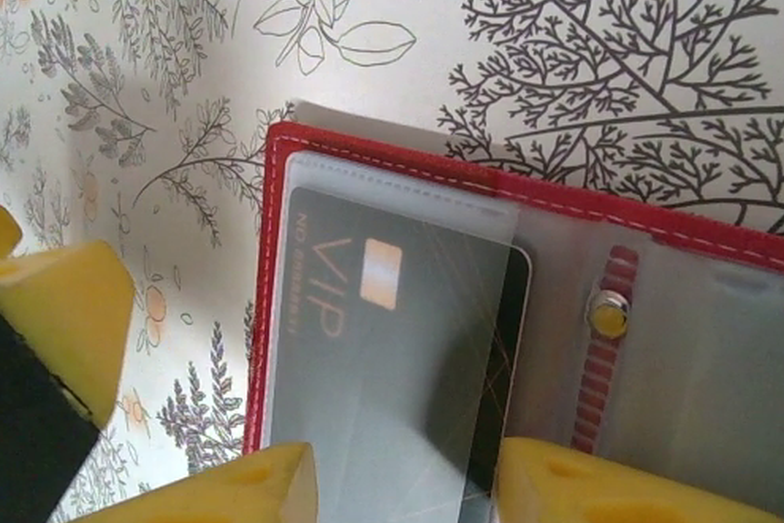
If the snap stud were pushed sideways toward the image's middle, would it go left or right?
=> left
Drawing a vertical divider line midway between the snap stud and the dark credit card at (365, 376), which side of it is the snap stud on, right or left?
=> right
